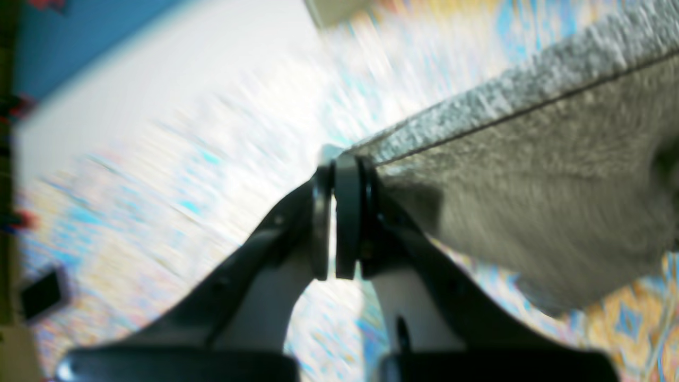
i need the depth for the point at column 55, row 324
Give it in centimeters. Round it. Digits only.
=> 49
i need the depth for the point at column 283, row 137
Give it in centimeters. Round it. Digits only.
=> 42
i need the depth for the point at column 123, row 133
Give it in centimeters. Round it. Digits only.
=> 52
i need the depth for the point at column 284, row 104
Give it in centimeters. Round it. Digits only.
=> 43
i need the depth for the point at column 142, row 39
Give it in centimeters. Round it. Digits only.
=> 54
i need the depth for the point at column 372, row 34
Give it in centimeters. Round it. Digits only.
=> 40
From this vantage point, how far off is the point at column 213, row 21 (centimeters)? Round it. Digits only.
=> 49
